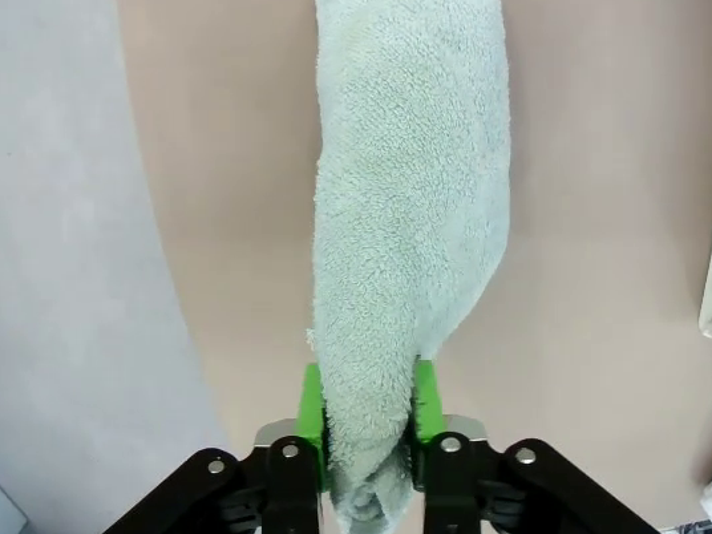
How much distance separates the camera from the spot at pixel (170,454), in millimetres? The camera is 1921 millimetres from the spot at pixel (170,454).
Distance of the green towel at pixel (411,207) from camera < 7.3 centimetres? no
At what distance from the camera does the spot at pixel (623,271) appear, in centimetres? About 28.3 centimetres.
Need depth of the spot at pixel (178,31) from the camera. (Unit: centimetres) The camera is 26.6 centimetres from the spot at pixel (178,31).
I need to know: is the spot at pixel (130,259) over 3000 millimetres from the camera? no
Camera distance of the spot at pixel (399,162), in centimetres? 15.7 centimetres.
